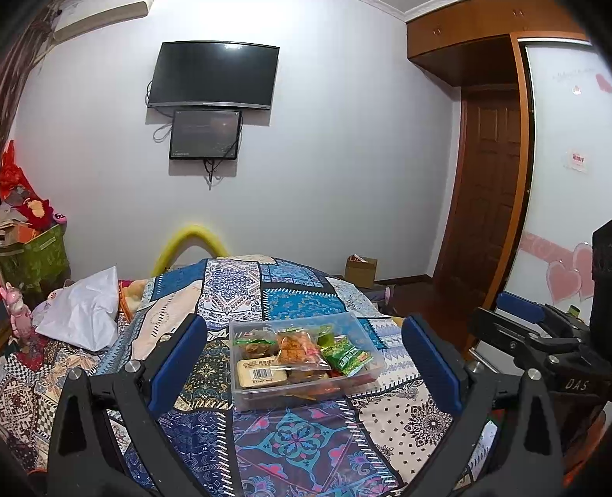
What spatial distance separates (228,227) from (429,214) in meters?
1.733

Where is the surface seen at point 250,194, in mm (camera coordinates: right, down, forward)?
(-342, -330, 1417)

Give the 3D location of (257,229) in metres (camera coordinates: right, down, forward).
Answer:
(-0.307, -0.123, 1.507)

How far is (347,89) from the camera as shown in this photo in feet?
4.482

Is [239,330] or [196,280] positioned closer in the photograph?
[239,330]

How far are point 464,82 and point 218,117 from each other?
2131 millimetres

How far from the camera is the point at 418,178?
1.819 m

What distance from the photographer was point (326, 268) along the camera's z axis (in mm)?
1797

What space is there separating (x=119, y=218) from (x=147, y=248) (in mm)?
278

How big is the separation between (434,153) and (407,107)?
1.618ft

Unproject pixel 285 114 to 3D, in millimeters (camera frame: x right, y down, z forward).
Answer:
(-128, -824, 1306)

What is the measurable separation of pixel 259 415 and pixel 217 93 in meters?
1.414

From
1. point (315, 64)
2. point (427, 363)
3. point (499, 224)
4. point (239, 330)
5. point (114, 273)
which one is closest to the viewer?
point (427, 363)

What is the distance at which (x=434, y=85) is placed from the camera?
61.07 inches

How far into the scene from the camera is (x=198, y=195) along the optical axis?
1305mm

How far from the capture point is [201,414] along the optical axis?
0.964 ft

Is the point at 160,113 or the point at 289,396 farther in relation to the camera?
the point at 160,113

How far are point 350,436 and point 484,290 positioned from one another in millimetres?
1917

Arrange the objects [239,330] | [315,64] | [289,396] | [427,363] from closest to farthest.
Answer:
[427,363] → [289,396] → [239,330] → [315,64]

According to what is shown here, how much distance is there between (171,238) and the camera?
1323 mm

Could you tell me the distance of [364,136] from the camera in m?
1.531

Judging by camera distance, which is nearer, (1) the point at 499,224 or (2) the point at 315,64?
(2) the point at 315,64

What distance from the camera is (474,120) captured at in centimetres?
153.1
